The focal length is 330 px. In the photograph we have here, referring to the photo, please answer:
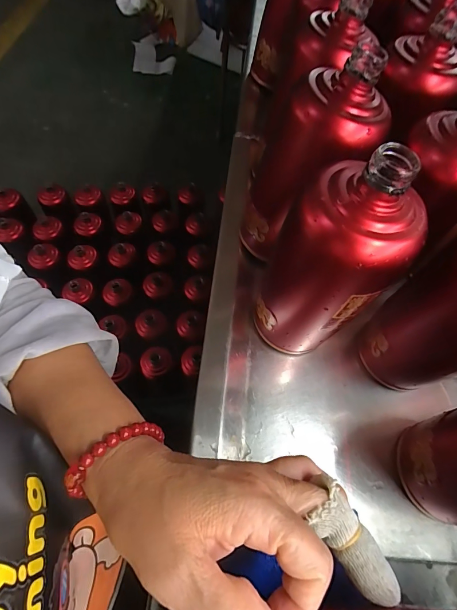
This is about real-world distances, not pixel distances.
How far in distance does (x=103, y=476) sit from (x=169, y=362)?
563 mm

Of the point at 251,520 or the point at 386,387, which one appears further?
the point at 386,387

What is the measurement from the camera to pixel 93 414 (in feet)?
0.652

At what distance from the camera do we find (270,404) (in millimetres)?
296

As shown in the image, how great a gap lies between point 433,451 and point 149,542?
20.7cm

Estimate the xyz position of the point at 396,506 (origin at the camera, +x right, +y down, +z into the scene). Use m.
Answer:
(0.137, 0.164, 0.268)

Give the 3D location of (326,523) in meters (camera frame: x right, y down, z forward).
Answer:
(0.050, 0.112, 0.169)

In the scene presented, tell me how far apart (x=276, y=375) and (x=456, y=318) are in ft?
0.493

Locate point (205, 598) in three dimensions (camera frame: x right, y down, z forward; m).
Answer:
(-0.009, 0.117, 0.131)

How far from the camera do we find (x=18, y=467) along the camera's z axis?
171mm

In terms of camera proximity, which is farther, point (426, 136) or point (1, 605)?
point (426, 136)

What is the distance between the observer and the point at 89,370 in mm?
228

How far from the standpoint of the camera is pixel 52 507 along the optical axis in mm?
192

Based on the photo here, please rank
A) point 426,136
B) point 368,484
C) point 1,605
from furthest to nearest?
1. point 368,484
2. point 426,136
3. point 1,605

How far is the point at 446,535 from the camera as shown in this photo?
264 millimetres

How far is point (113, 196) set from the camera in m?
0.944

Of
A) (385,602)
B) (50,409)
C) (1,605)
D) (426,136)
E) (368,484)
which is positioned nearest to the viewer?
(1,605)

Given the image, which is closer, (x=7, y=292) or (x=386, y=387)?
(x=7, y=292)

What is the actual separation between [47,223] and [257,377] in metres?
0.826

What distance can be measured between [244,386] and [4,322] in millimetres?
195

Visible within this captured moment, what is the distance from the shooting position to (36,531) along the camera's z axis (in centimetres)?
17.2

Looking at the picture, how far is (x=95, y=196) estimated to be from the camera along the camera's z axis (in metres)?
0.935

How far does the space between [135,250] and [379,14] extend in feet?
2.246
